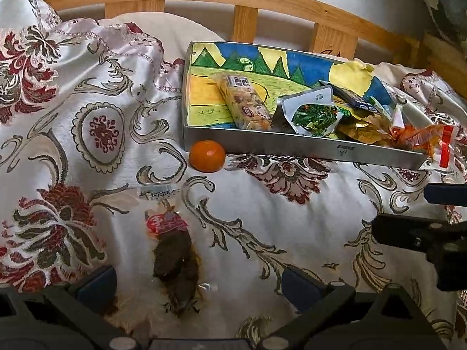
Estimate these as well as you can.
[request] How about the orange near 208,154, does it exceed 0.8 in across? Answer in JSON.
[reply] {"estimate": true}
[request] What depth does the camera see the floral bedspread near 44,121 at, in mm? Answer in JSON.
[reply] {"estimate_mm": 202}
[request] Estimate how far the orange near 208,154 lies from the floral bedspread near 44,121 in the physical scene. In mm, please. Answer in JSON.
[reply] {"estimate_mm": 159}
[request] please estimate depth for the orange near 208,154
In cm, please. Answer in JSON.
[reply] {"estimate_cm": 23.4}
